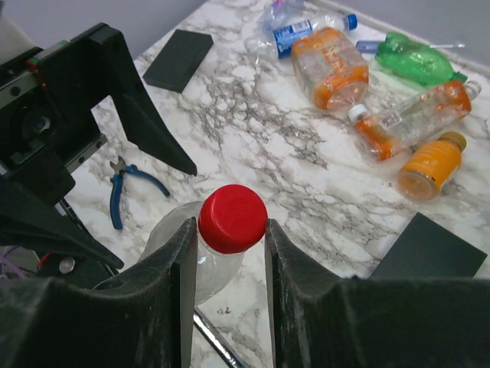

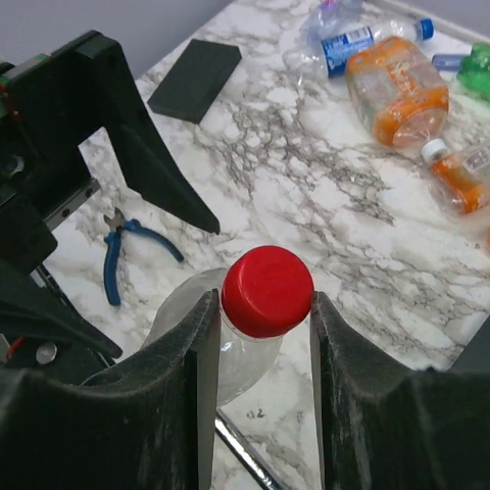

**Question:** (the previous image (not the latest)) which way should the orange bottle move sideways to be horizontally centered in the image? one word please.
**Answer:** left

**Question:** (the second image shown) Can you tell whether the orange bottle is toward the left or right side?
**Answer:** right

